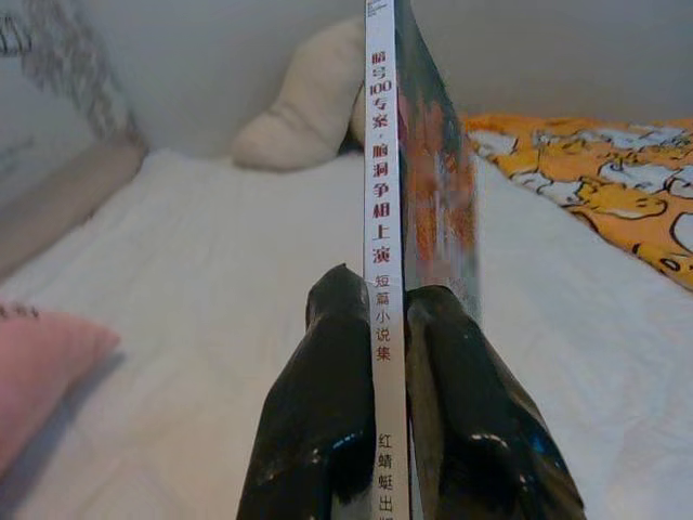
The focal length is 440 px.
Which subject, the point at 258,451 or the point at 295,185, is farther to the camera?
the point at 295,185

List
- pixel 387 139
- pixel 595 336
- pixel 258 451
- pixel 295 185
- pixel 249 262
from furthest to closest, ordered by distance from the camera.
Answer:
pixel 295 185
pixel 249 262
pixel 595 336
pixel 387 139
pixel 258 451

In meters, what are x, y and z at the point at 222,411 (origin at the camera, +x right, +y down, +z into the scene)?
(-0.102, 0.121, 0.355)

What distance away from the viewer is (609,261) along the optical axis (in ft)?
1.809

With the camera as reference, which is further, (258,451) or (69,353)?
(69,353)

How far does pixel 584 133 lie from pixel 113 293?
1.080 meters

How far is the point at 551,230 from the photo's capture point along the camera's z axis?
2.085 ft

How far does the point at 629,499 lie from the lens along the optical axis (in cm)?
28.5

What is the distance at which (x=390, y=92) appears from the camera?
9.7cm

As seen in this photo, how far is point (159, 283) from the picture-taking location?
0.536m

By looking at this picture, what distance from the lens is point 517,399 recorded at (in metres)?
0.065

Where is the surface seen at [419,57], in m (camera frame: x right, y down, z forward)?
(0.020, -0.058, 0.124)

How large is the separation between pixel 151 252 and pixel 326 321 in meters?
0.595

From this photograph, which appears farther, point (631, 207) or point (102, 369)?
point (631, 207)

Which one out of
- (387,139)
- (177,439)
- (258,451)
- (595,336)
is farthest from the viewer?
(595,336)

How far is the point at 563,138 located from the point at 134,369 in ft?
3.336

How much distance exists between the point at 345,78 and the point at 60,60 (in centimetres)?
54.9

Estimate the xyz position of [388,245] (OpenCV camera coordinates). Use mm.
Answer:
(8, -3, 90)

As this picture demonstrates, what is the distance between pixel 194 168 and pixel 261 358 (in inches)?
26.82

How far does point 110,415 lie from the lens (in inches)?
13.74

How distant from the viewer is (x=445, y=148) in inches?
6.15

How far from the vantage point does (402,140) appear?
3.85 inches

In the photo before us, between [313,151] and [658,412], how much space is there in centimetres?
76.4
